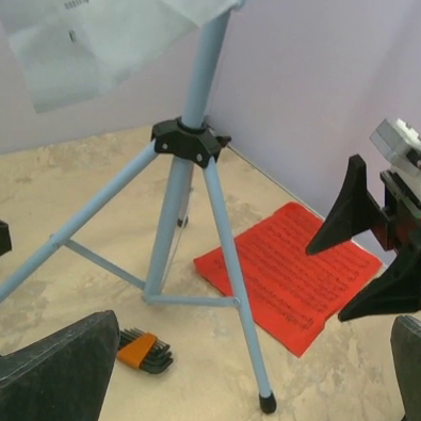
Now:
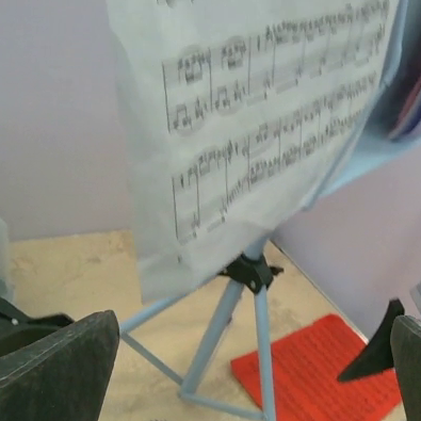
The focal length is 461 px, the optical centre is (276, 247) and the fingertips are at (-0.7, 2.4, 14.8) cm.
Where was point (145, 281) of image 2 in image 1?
[30, 79]
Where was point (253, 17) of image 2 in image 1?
out of view
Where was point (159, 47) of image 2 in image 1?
out of view
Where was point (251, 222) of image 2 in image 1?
[167, 4]
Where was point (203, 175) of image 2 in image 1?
out of view
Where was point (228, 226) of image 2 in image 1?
[135, 0]
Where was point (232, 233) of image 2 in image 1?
[145, 17]
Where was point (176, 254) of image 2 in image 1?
[64, 25]
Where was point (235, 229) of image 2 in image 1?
[146, 10]
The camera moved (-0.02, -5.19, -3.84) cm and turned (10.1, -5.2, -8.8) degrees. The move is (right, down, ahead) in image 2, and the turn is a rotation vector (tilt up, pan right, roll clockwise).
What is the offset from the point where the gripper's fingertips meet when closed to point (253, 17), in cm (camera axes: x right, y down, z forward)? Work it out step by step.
Match in image 1: out of view, so can't triangulate
Estimated depth ≈ 16.7 cm
Right of the camera = (x - centre x) × depth / focal length = (253 - 276) × 16.7 / 461 = -0.8 cm
Down from the camera = (y - centre y) × depth / focal length = (17 - 247) × 16.7 / 461 = -8.3 cm
Offset = (right, down, depth) - fingertips = (-0.8, -8.3, 16.7) - (-0.7, 2.4, 14.8) = (-0.1, -10.7, 1.9) cm
Between the fingers? no
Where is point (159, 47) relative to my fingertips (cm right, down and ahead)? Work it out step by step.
Match in image 1: out of view, so can't triangulate
Estimated depth ≈ 13.8 cm
Right of the camera = (x - centre x) × depth / focal length = (159 - 276) × 13.8 / 461 = -3.5 cm
Down from the camera = (y - centre y) × depth / focal length = (47 - 247) × 13.8 / 461 = -6.0 cm
Offset = (right, down, depth) - fingertips = (-3.5, -6.0, 13.8) - (-0.7, 2.4, 14.8) = (-2.8, -8.4, -1.0) cm
Between the fingers? no
